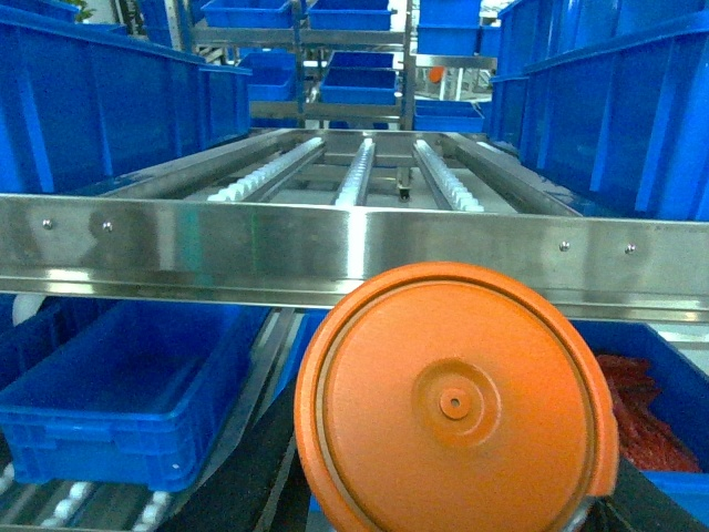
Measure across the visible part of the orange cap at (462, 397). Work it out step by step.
Real size ≈ 4.7 cm
Edge pixels: (296, 397), (609, 397)
Size in pixels = 609 - 296 = 313 px
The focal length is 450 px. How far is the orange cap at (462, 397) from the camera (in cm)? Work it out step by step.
Distance from the camera = focal length · real size / size in pixels = 450 · 4.7 / 313 = 6.8 cm
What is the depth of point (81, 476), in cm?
75.3
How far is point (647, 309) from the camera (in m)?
0.417
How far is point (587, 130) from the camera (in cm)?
53.3
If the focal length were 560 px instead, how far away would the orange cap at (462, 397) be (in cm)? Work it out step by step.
Distance from the camera = focal length · real size / size in pixels = 560 · 4.7 / 313 = 8.4 cm
